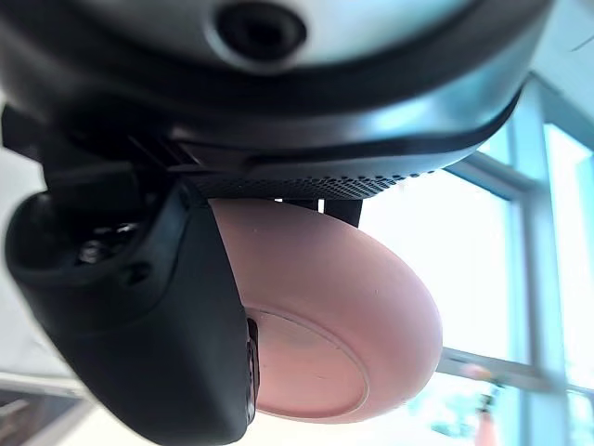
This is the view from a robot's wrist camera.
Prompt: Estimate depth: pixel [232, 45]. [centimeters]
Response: approximately 4.1 cm

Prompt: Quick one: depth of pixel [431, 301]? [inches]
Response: approximately 4.5 in

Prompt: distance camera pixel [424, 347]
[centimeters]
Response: approximately 11.1 cm

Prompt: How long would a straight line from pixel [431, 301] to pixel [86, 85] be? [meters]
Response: approximately 0.123 m

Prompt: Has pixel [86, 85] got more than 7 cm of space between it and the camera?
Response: no

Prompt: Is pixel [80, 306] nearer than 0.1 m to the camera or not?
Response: yes

